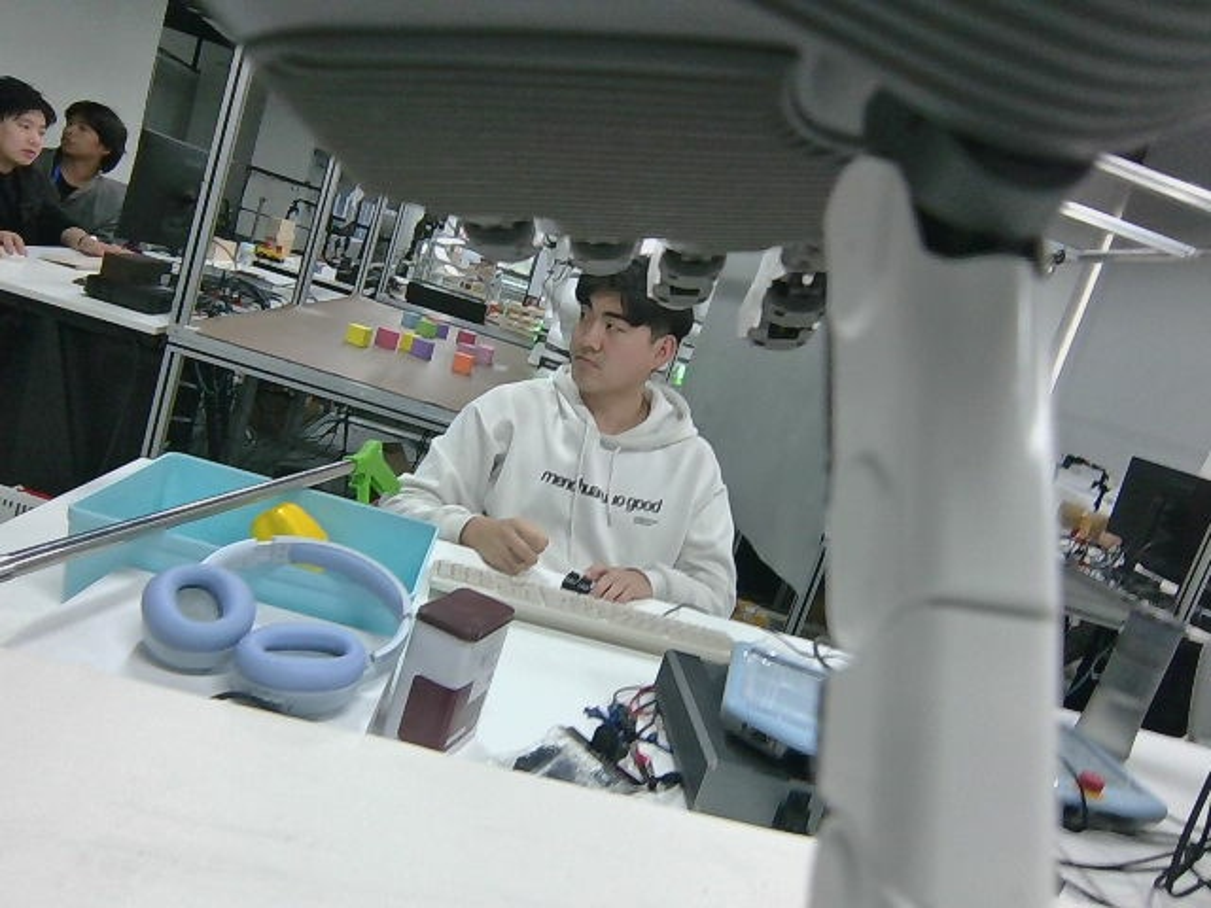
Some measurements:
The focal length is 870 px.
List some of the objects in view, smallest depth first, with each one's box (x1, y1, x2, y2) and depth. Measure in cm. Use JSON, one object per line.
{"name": "blue headphones", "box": [142, 537, 412, 717], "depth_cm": 63.0}
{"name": "metal rod", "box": [0, 460, 356, 583], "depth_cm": 65.1}
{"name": "light blue plastic case", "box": [721, 643, 825, 759], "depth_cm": 86.9}
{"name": "yellow object", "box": [252, 501, 327, 541], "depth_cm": 95.2}
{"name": "light blue plastic bin", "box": [64, 454, 437, 634], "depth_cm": 101.1}

